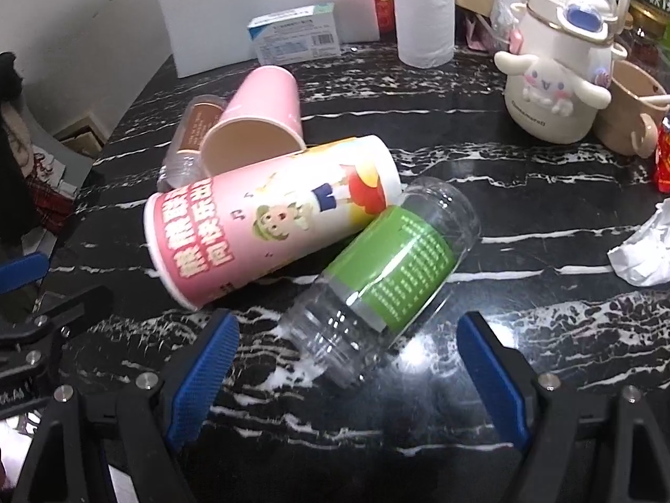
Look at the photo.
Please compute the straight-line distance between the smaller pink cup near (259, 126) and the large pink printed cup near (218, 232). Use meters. 0.09 m.
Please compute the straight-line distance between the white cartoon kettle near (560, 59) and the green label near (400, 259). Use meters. 0.20 m.
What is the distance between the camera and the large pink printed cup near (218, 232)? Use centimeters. 18 cm.
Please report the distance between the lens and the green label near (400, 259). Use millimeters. 168 mm.
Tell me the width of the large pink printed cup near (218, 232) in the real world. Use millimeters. 67 mm.
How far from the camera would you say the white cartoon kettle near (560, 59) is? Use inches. 7 in.
